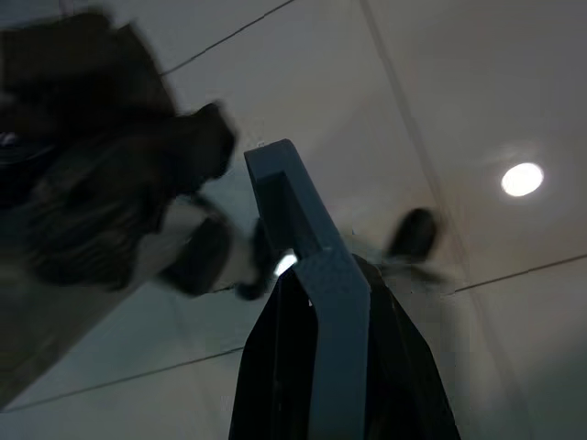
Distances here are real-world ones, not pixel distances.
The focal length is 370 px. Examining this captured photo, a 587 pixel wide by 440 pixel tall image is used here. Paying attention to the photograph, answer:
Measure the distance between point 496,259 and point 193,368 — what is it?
23.18 inches

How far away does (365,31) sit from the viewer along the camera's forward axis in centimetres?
63.3

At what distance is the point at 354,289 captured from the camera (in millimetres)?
74

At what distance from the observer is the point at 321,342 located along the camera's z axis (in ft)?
0.22

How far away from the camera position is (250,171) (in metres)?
0.11

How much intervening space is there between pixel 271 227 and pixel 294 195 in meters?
0.03

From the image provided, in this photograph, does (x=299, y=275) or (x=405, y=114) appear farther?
(x=405, y=114)

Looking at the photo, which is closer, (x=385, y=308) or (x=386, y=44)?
(x=385, y=308)

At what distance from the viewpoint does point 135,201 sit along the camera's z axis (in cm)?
11.6

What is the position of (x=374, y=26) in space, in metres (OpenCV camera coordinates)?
(0.138, -0.324, 0.628)

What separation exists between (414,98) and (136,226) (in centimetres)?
59.2

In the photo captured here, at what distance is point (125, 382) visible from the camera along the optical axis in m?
0.79

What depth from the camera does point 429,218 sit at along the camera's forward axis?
602mm

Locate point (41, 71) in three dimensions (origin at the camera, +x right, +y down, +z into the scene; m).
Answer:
(-0.073, -0.042, 0.106)

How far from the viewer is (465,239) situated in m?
0.60

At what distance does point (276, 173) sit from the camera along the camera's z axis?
0.11 meters

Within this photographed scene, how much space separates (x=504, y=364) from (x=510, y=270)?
0.488ft

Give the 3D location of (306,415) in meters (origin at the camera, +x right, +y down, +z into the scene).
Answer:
(0.002, 0.034, 0.063)

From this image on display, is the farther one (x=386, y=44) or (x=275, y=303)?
(x=386, y=44)

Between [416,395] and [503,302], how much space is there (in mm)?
617
